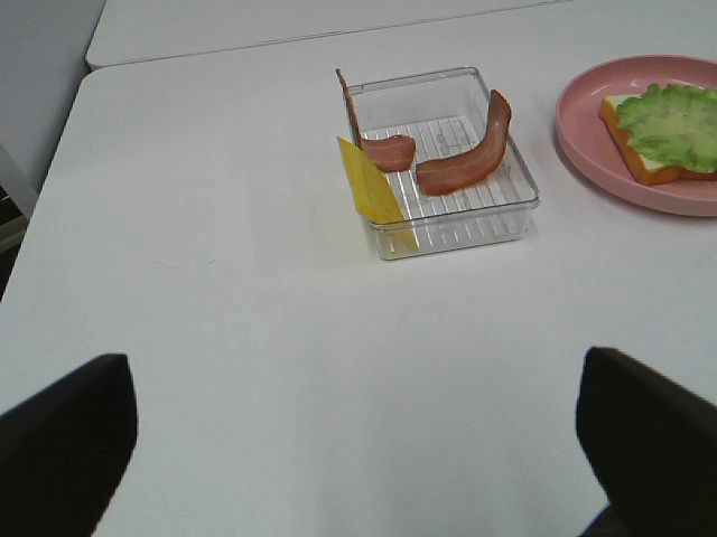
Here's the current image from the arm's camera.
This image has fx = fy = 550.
Which is at less depth: the surface at <106, 382> or the surface at <287, 59>? -> the surface at <106, 382>
How far is the surface at <278, 367> from me, looking through this camera in mm? Roughly is fine. -> about 401 millimetres
Checking: how far is the surface at <530, 121> from my camera right now in mm? Roughly is fine. -> about 556 millimetres
If you stretched a string from the surface at <530, 121> straight to the surface at <278, 367>, how long would it be in mm? Roughly is fine. -> about 350 millimetres
